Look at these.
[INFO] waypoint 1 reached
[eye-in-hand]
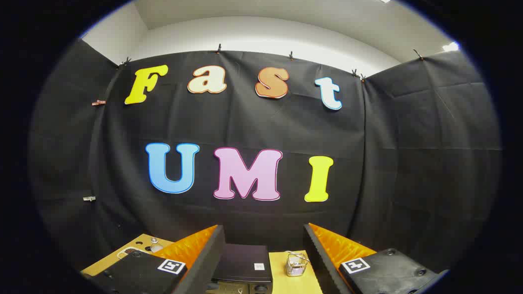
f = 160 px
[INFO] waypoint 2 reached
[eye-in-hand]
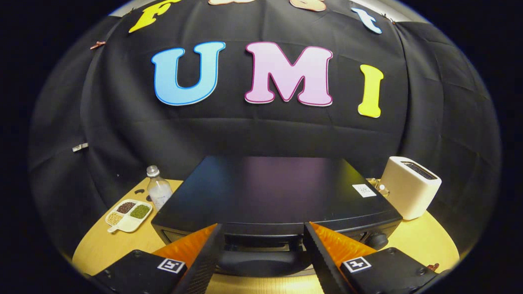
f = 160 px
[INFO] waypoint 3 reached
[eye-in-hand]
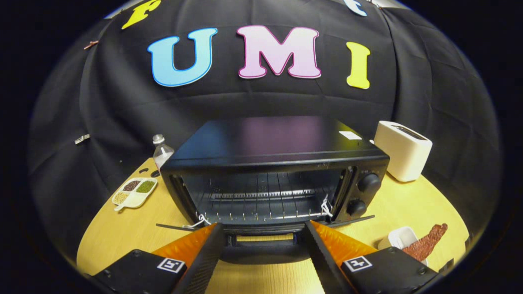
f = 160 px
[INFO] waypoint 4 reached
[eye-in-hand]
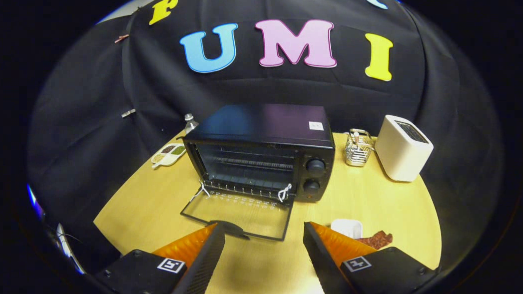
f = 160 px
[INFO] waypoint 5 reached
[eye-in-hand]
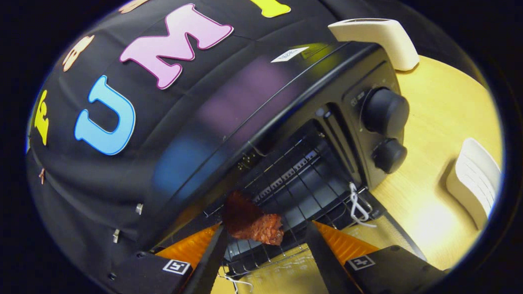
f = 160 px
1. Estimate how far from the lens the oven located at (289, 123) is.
7.9 centimetres.
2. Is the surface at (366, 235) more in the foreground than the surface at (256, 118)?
No.
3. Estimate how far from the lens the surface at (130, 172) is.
55.1 centimetres.
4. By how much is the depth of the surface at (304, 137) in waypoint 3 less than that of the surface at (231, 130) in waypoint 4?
10.6 centimetres.
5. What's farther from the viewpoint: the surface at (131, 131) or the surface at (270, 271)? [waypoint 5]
The surface at (131, 131).
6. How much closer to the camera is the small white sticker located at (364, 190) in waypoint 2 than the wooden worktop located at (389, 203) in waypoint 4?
11.2 centimetres.
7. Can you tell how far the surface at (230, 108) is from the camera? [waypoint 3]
66.5 centimetres.
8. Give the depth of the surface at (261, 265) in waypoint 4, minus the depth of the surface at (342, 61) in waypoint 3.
-34.6 centimetres.
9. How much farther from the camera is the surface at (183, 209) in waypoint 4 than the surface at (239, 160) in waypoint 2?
7.1 centimetres.
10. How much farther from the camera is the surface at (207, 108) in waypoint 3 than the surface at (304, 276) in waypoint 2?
46.1 centimetres.
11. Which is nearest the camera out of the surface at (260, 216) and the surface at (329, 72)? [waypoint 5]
The surface at (329, 72).
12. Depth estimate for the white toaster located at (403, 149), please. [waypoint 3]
35.7 centimetres.
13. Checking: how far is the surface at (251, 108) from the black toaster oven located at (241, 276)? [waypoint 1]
85.6 centimetres.
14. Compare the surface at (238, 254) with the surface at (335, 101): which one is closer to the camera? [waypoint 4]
The surface at (238, 254).
